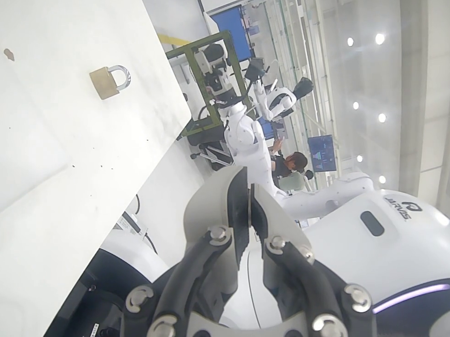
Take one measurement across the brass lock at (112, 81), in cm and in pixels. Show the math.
Physical size ~ 4.6 cm
Endpoints: (106, 67), (117, 93)
Apparent size = sqrt((117 - 106)**2 + (93 - 67)**2) = 28 px
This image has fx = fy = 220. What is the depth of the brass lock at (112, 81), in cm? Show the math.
Distance = focal length * physical size / apparent size = 220 * 4.6 / 28 = 36.1 cm
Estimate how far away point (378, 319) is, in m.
0.361
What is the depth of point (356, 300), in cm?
7.1
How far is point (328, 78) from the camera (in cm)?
472.0
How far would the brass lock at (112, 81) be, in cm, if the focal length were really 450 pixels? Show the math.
Distance = focal length * physical size / apparent size = 450 * 4.6 / 28 = 73.9 cm
